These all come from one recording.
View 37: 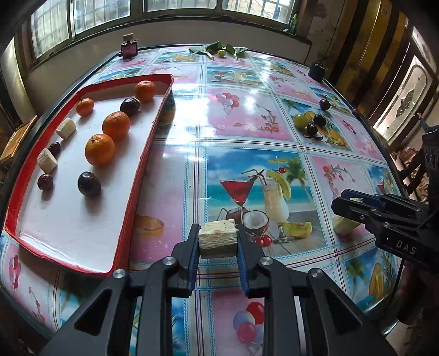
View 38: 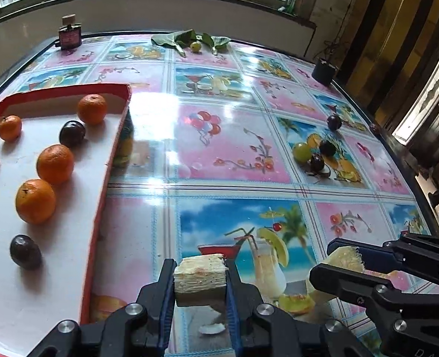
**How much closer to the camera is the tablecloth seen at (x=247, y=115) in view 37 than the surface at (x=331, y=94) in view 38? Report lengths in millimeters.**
260mm.

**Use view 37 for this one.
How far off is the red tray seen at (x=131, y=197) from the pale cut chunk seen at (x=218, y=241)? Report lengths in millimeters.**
75mm.

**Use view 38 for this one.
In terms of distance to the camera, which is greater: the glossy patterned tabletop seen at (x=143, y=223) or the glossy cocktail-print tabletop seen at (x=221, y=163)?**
The glossy cocktail-print tabletop.

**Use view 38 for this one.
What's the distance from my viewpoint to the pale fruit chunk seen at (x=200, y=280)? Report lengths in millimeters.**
98mm.

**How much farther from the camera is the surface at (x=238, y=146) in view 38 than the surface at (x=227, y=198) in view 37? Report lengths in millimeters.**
101mm.

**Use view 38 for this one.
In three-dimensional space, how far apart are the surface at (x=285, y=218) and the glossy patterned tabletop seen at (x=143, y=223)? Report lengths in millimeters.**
132mm.

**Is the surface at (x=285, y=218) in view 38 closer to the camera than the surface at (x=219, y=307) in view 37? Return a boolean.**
False

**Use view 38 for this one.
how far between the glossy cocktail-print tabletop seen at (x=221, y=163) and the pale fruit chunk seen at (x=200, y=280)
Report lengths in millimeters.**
155mm.

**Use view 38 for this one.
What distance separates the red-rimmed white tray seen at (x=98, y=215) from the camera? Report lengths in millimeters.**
145mm.

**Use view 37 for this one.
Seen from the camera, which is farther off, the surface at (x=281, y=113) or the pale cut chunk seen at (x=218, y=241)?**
The surface at (x=281, y=113).

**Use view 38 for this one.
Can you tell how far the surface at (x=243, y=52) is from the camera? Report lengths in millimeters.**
525mm.

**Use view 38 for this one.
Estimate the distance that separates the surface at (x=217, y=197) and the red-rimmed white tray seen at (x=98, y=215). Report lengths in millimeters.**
107mm.

